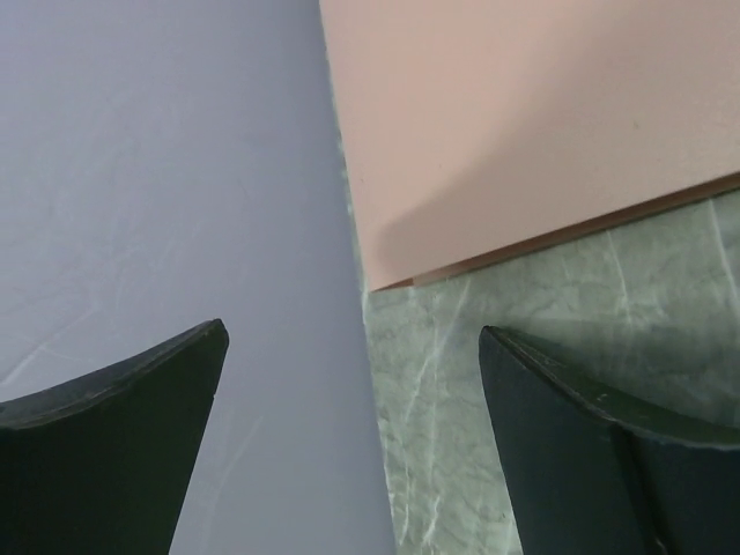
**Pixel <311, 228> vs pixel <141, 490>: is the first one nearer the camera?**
Nope

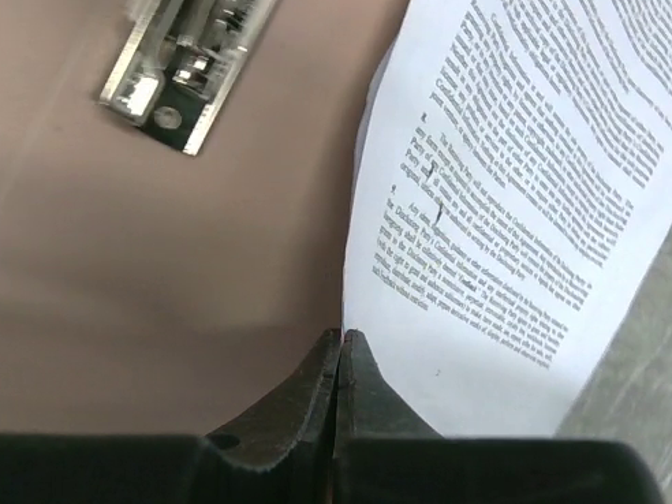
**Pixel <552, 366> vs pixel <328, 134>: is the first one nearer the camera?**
Nope

